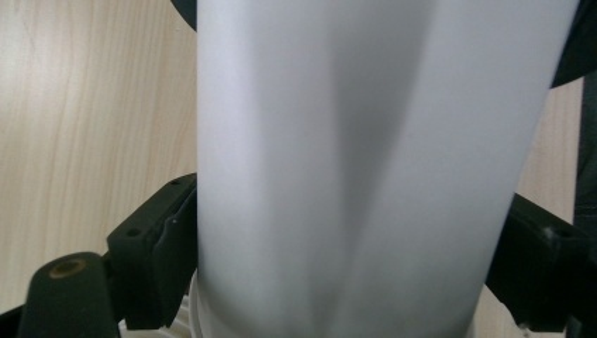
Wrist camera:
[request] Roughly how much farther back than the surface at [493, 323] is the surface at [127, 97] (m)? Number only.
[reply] 0.042
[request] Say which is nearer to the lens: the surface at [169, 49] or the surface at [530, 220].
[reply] surface at [530, 220]
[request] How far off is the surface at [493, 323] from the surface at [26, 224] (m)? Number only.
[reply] 0.345
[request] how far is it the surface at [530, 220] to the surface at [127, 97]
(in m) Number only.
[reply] 0.255
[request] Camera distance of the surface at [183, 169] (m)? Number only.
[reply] 0.224
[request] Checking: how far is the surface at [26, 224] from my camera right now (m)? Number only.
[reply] 0.238
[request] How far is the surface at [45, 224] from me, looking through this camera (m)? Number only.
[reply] 0.236
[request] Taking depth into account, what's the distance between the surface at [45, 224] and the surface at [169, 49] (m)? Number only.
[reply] 0.167
